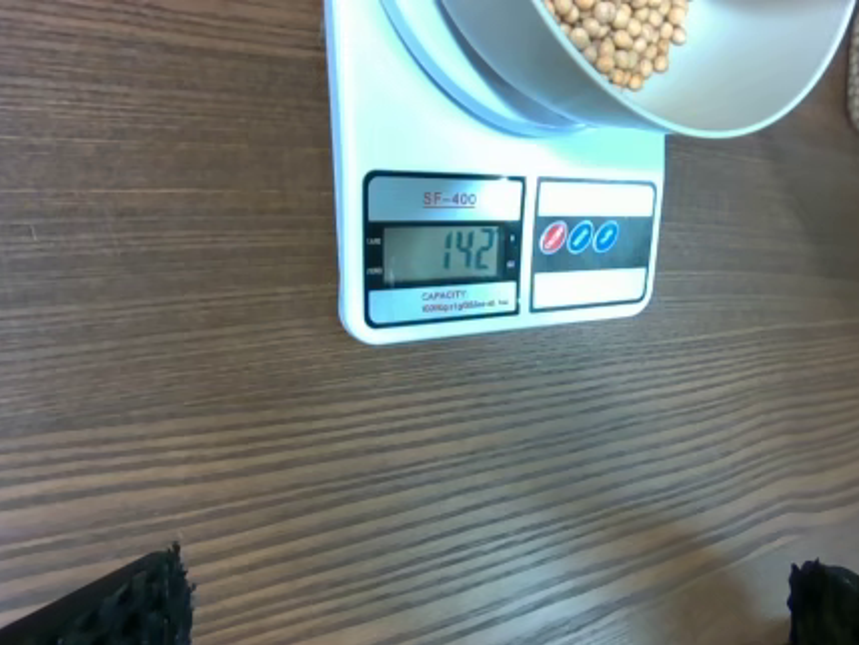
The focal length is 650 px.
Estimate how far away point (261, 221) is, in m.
0.224
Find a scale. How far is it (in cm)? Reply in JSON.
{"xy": [497, 199], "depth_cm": 25.1}
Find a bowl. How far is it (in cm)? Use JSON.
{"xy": [751, 61], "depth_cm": 23.5}
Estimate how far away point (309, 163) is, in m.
0.230
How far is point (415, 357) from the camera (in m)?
0.264
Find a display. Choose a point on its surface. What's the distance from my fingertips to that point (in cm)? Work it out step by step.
Where the fingertips would meet: pixel (500, 592), depth: about 9.5 cm
Display: pixel (431, 251), depth: about 24.1 cm
Forward = object depth - fingertip depth = 24.1 - 9.5 = 14.6 cm
Right of the fingertips: about -2.7 cm
Down from the fingertips: about -7.5 cm
Distance = sqrt(forward^2 + right^2 + down^2) = sqrt(14.6^2 + (-2.7)^2 + (-7.5)^2) = 16.6 cm
